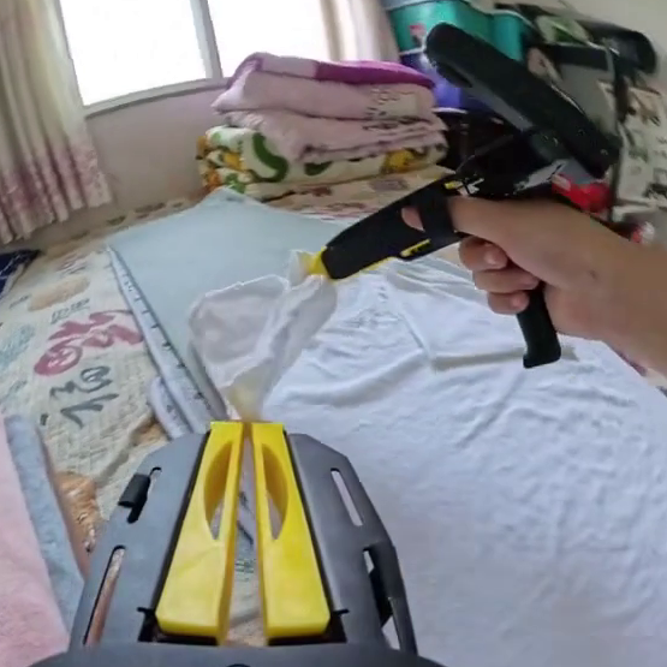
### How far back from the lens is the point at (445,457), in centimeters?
28.7 centimeters

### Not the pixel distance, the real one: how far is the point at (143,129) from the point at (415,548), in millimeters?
1933 millimeters

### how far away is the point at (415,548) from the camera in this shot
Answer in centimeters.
21.3 centimeters

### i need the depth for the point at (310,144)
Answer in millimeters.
1138 millimeters

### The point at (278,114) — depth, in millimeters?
1124 millimeters

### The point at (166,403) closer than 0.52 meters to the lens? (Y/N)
Y

